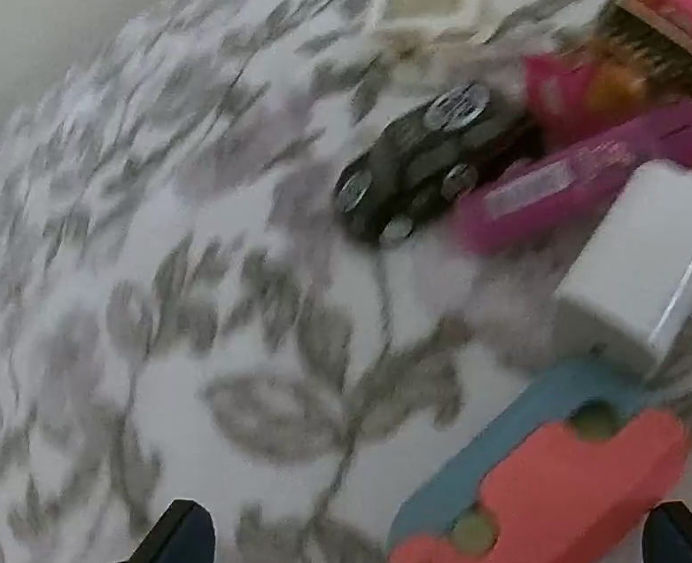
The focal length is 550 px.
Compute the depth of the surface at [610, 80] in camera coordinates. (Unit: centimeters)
13.3 centimeters
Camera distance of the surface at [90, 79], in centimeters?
43.2 centimeters
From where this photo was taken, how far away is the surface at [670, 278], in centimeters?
9.0 centimeters
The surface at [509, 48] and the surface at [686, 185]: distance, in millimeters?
129 millimeters
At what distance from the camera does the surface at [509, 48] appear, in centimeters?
20.2 centimeters
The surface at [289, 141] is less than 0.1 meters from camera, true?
No
